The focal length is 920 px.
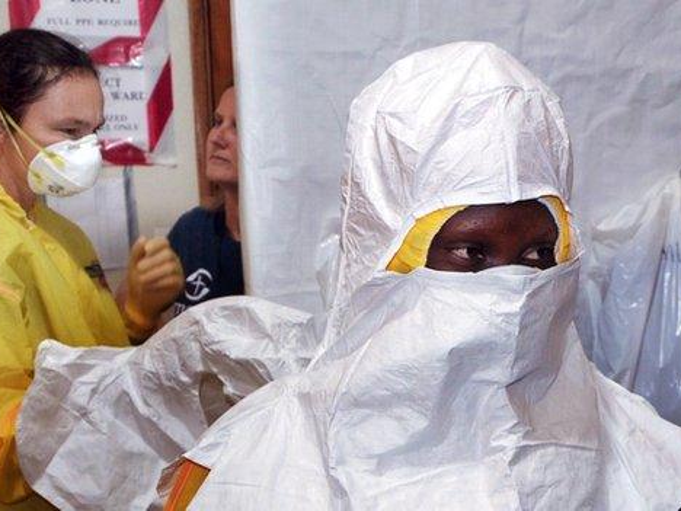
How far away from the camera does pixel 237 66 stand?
1.32m

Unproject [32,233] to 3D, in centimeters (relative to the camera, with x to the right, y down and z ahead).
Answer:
(-47, -3, 139)

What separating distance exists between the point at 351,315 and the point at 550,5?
31.2 inches

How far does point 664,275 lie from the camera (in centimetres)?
158

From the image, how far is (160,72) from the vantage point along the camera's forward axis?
1.76 metres

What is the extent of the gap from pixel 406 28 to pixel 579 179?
0.42m

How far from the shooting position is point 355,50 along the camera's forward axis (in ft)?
4.60

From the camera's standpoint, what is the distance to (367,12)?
1.40 meters

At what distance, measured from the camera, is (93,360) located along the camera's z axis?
1186 mm

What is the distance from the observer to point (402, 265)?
930 millimetres

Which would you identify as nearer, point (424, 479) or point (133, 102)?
point (424, 479)

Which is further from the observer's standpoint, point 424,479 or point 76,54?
point 76,54

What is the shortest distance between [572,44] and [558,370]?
767 mm

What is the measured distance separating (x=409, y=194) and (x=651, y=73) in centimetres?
86

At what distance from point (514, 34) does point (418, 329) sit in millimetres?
787

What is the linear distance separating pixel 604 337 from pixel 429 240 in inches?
29.8

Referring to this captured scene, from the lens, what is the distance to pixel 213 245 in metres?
1.72

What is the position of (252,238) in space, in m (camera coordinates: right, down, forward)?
(-0.13, -0.03, 1.37)

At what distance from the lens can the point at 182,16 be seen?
1766mm

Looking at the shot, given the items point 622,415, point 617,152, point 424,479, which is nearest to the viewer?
point 424,479

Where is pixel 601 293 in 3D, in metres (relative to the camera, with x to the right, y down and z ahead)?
(0.46, 0.07, 1.61)

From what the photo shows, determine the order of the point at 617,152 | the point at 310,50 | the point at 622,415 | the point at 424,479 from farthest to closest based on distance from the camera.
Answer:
the point at 617,152 > the point at 310,50 > the point at 622,415 > the point at 424,479

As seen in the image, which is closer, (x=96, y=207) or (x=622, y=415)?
(x=622, y=415)
